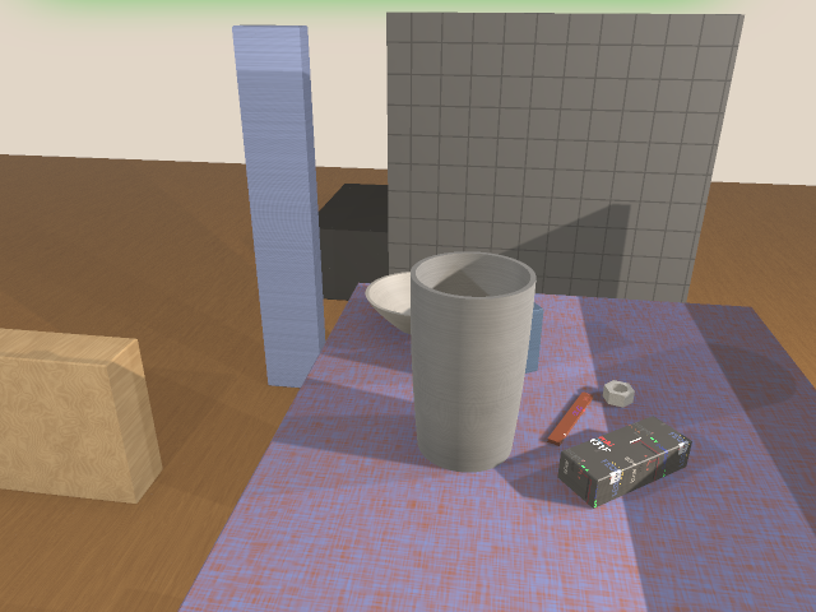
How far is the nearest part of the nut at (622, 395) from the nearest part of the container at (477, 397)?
11.6 cm
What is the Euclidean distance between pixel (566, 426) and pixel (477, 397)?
13.7 cm
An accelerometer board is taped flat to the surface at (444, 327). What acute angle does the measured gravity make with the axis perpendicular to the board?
89 deg
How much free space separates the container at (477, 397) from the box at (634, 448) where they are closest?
4.4 cm
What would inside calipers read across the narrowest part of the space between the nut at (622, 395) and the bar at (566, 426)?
1.1 cm
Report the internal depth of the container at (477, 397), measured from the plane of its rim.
15.9 cm
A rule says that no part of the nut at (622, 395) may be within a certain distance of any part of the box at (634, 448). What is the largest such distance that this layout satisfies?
5.4 cm
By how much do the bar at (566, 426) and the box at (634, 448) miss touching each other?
3.3 cm
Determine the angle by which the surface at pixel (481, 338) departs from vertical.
1 deg
